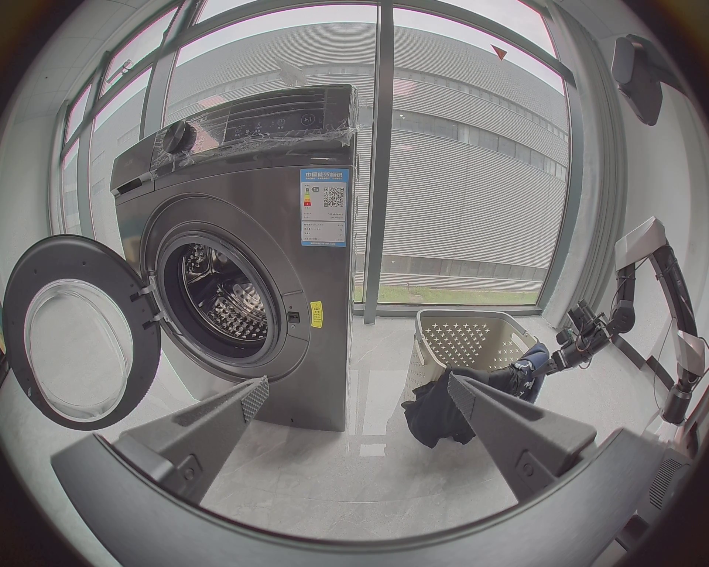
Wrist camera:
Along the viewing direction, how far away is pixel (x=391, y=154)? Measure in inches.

33.9 inches

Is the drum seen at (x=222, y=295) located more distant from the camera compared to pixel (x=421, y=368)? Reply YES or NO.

YES

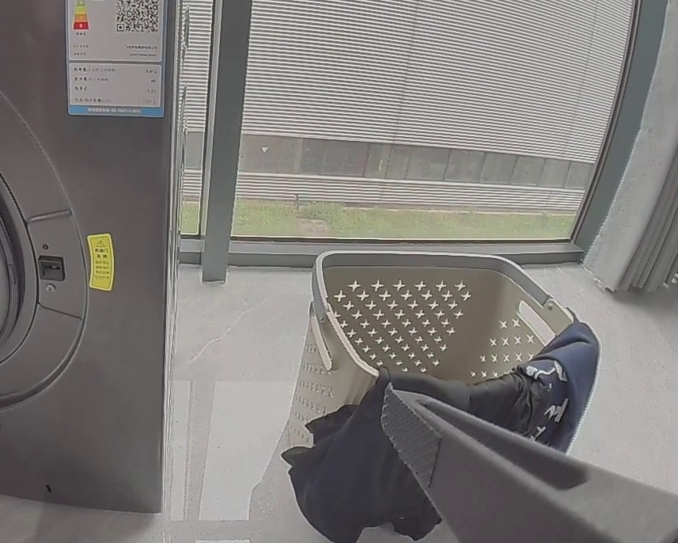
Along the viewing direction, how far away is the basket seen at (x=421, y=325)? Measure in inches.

30.7 inches

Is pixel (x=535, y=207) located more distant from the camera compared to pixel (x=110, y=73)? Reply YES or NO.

YES

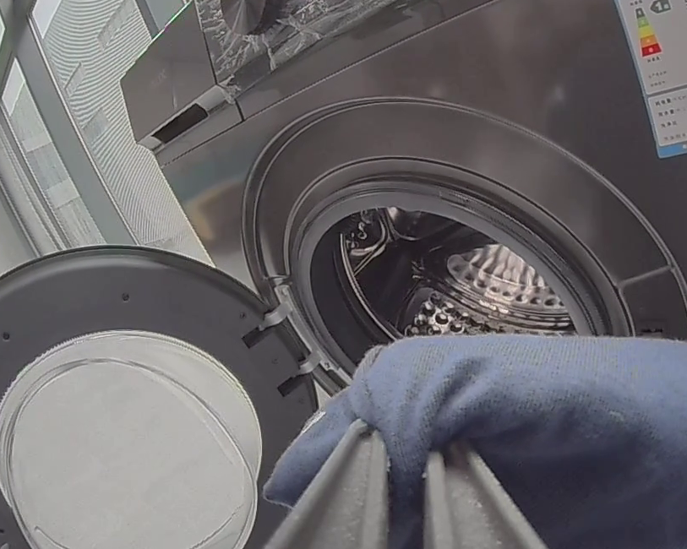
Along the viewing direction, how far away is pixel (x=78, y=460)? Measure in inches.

17.2 inches

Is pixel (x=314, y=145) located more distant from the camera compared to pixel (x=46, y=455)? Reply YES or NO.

NO

